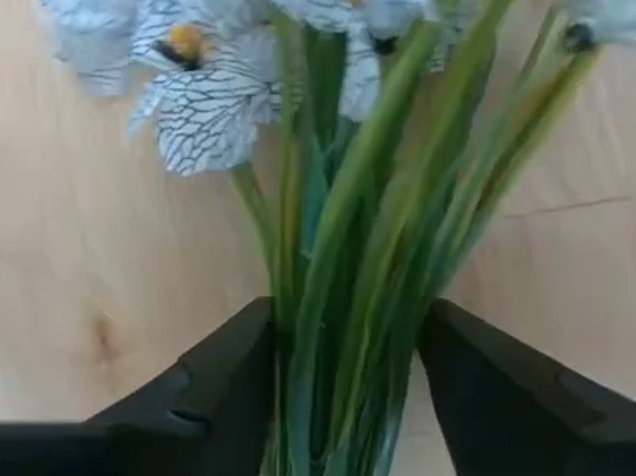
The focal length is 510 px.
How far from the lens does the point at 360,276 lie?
0.094 m

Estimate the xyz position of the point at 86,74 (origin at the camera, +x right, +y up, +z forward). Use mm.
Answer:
(-44, 31, 94)

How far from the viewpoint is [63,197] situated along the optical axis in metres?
0.103

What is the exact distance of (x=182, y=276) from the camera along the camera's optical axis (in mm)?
105

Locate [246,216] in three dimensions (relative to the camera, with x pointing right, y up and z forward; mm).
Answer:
(-14, 4, 99)

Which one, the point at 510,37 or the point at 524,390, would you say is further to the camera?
the point at 510,37

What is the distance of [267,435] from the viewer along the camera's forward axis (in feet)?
0.327

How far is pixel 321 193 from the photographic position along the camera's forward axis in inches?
3.61

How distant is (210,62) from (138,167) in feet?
0.086

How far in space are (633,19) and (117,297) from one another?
108 mm

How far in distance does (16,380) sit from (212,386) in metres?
0.071

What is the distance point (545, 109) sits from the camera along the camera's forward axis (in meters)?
0.091

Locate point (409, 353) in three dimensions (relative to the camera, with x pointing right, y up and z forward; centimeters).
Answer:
(1.8, -2.2, 10.0)

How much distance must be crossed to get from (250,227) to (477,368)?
1.89 inches

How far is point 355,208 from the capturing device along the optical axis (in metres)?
0.091

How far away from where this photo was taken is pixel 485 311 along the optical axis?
101mm

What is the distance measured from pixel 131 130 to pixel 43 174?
2.2cm

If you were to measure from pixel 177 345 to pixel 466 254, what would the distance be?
0.062 meters

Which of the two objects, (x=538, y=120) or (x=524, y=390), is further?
(x=538, y=120)

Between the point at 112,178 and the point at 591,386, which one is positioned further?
the point at 112,178

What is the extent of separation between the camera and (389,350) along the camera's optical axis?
0.099 metres
